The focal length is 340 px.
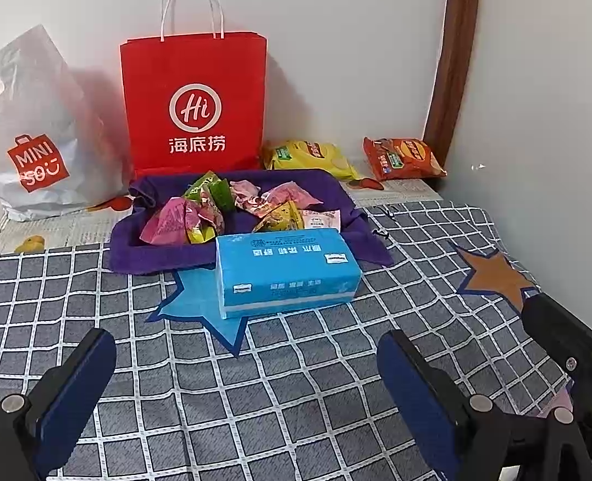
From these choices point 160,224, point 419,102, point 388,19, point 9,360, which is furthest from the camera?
point 419,102

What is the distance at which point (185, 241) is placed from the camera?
41.2 cm

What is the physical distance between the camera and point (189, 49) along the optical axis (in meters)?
0.431

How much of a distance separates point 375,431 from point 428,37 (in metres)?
0.772

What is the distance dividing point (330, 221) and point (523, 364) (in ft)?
1.143

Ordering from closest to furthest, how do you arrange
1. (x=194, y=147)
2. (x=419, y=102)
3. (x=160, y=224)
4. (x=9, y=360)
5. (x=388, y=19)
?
(x=9, y=360)
(x=160, y=224)
(x=194, y=147)
(x=388, y=19)
(x=419, y=102)

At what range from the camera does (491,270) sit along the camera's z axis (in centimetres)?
48.4

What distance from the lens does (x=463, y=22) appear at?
584 mm

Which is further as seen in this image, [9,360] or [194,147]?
[194,147]

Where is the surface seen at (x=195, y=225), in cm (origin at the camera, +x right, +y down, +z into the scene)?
(-12.6, -1.9, 41.0)

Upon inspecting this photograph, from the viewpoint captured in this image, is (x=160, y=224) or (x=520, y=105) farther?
(x=520, y=105)

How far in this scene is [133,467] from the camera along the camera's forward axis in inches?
8.36

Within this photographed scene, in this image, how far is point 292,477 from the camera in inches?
9.24

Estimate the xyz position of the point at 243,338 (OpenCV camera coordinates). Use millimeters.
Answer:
(-55, 105, 348)

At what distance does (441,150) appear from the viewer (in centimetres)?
78.9

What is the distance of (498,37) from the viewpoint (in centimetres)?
53.0

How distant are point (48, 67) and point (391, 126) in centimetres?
71.7

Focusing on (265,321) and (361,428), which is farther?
(265,321)

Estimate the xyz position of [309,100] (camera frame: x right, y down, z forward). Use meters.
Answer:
(0.035, -0.289, 0.660)

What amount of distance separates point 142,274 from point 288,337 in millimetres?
201

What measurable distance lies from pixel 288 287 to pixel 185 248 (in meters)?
0.140

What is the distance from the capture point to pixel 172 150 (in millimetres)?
528
